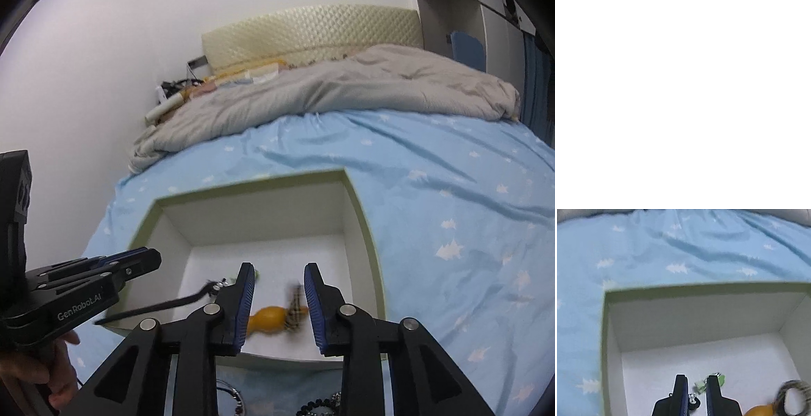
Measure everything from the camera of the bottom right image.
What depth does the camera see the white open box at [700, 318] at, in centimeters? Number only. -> 23.9
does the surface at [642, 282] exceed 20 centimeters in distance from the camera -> Yes.
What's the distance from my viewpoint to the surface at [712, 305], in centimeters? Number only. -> 22.5
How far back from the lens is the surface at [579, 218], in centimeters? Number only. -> 47.4
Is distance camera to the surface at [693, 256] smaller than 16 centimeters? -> No.
